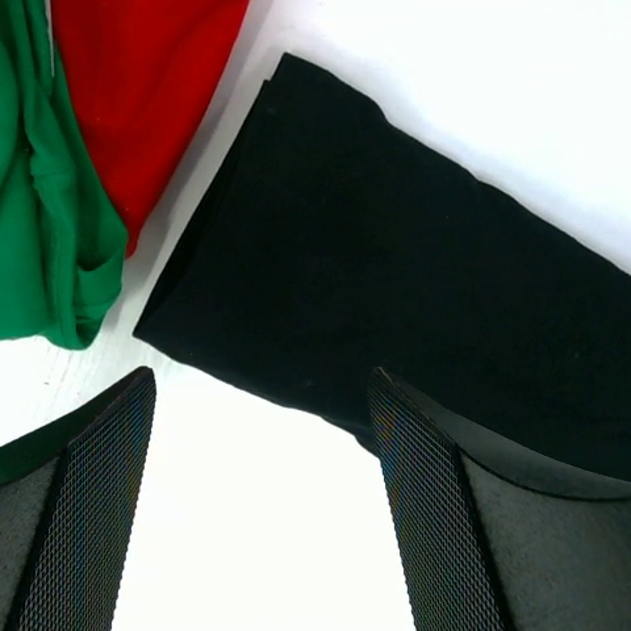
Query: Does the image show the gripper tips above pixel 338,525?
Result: yes
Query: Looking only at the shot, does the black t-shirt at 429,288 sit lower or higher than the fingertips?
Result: higher
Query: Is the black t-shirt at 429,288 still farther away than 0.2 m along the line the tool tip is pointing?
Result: no
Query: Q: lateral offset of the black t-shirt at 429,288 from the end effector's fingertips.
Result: 3.0 in to the right
